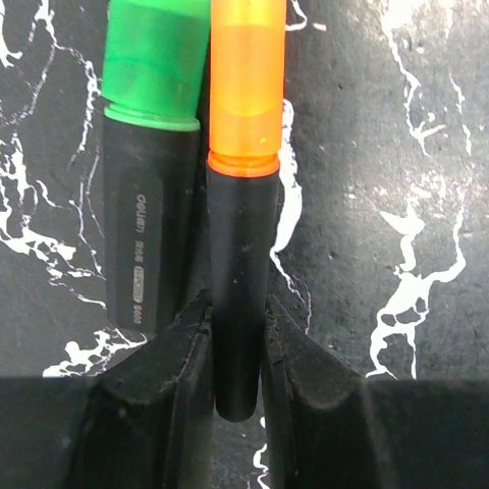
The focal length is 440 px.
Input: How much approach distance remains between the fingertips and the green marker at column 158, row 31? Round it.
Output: 0.03 metres
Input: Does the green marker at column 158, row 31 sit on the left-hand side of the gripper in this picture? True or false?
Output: True
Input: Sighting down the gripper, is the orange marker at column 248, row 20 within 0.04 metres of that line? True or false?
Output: False
